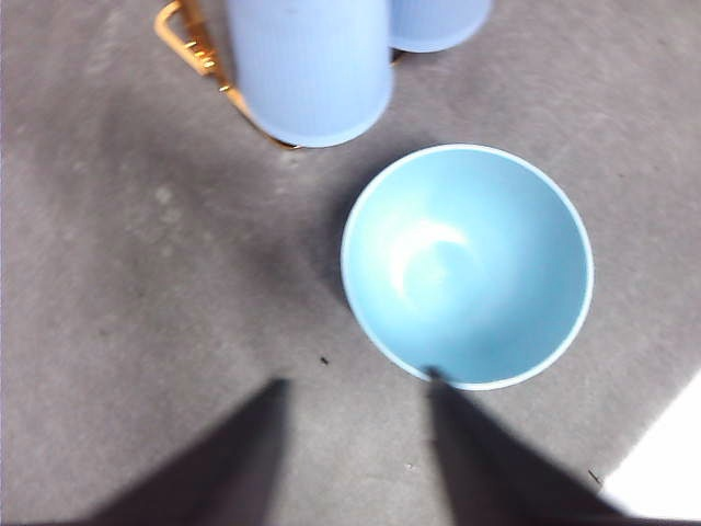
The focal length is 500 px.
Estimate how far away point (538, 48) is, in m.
0.338
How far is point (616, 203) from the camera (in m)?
0.314
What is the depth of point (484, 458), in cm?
8.0
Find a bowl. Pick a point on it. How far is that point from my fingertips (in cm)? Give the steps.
Where the fingertips would meet: at (362, 383), depth ≈ 12.3 cm
Bowl: at (468, 265), depth ≈ 29.7 cm
Ahead = object depth - fingertip depth = 29.7 - 12.3 = 17.4 cm
Right of the fingertips ≈ 6.4 cm
Down from the fingertips ≈ -2.8 cm
Straight-line distance = √(ahead² + right² + down²) = √(17.4² + 6.4² + (-2.8)²) = 18.7 cm
